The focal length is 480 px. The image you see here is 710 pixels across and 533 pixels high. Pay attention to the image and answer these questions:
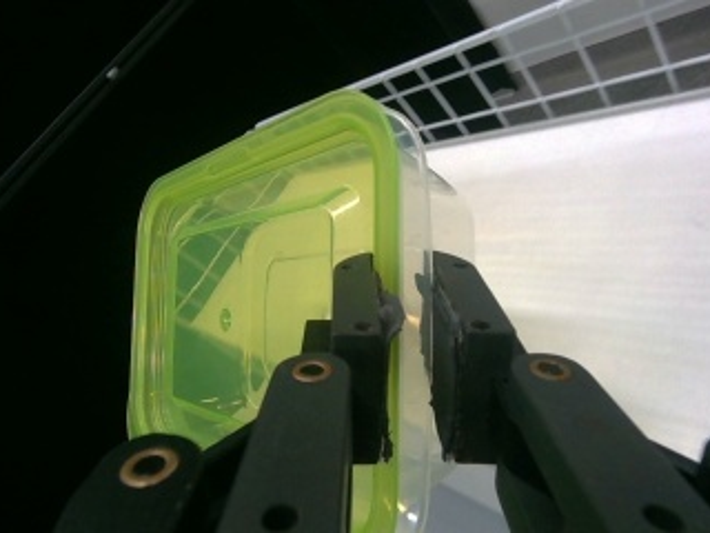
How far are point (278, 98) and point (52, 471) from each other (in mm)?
1056

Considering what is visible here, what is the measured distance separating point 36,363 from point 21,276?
0.189 meters

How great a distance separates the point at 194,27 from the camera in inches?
45.84

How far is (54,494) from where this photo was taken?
3.519 ft

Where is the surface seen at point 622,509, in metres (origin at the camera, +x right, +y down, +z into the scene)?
(0.026, 0.024, 0.046)

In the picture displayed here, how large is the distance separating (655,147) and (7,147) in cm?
115.7

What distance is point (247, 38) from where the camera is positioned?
125.0 centimetres

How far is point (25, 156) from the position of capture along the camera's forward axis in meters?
0.986

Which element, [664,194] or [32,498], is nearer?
[664,194]

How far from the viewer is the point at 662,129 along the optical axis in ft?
0.582

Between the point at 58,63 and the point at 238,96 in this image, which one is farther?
the point at 238,96

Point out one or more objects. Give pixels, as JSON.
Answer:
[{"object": "basket", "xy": [600, 56]}, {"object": "box", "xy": [267, 309]}]

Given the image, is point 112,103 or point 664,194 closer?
point 664,194

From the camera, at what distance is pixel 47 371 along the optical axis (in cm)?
104.7

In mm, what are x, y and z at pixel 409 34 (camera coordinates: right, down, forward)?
(145, -618, 1278)

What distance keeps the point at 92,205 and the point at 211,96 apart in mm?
393

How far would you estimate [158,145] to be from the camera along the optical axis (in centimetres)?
114.5

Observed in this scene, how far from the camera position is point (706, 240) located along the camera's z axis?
0.479ft
